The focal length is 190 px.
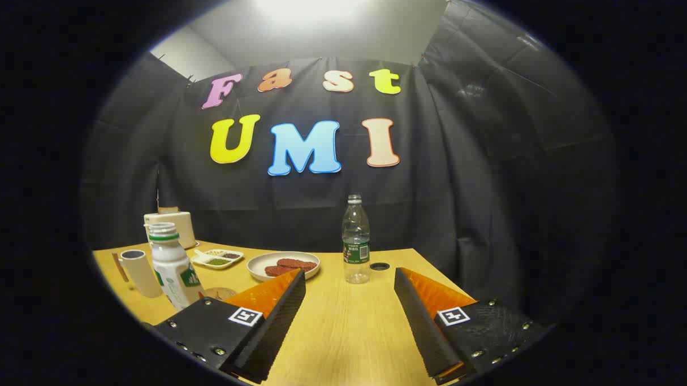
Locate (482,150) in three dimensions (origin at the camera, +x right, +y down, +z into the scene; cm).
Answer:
(62.4, -23.4, 65.0)

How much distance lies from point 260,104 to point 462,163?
109.6 centimetres

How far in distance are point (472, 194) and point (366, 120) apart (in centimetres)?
63.6

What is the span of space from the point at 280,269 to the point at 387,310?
0.928 feet

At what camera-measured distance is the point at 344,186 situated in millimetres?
807

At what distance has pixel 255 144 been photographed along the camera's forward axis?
82.8cm

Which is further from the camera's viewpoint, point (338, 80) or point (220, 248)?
point (338, 80)

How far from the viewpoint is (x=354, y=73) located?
893mm

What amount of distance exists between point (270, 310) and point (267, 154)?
86.2cm

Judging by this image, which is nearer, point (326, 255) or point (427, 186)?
point (326, 255)

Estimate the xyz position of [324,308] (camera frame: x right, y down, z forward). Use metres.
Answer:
(-0.036, 0.227, 0.259)

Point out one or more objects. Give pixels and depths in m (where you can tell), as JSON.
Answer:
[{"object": "green label", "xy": [355, 240], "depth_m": 0.357}, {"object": "round brown coaster", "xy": [217, 293]}, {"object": "white cylindrical cup", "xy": [141, 272]}, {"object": "pale wooden table", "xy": [337, 333], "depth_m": 0.185}]

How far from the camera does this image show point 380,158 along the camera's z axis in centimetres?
81.9

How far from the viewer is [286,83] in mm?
883

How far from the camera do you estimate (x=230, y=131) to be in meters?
0.840

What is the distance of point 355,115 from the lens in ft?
2.795

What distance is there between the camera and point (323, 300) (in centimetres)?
28.8

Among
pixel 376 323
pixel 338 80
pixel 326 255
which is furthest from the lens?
pixel 338 80
